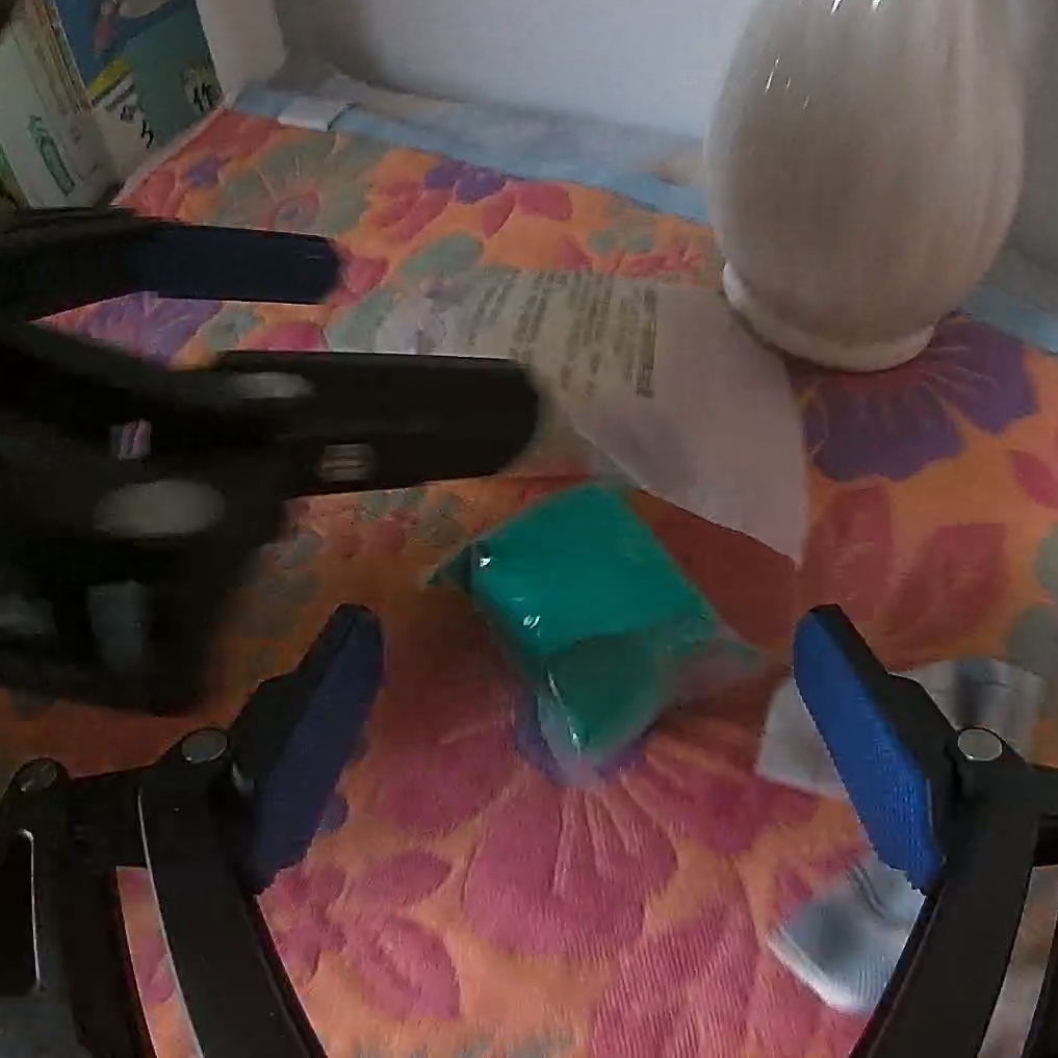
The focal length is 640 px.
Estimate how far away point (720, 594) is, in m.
0.139
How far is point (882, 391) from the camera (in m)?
0.172
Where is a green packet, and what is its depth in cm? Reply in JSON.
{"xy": [588, 604], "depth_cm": 11.3}
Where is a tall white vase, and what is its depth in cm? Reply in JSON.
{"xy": [866, 145], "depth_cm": 12.2}
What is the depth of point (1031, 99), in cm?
17.8
